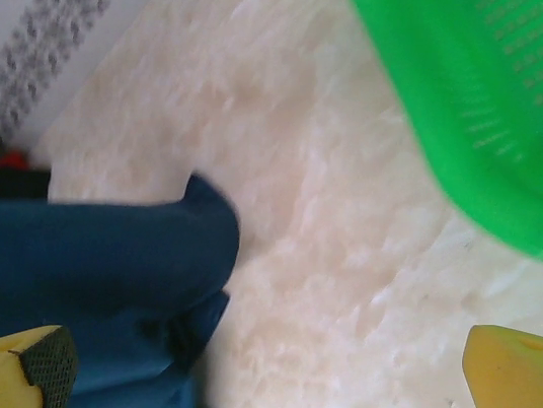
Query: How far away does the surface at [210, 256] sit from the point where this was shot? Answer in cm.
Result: 31.4 centimeters
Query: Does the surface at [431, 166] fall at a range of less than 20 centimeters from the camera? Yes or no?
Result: yes
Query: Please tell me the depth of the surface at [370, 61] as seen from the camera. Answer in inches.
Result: 11.2 inches
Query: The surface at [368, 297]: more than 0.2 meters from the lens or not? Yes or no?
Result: yes
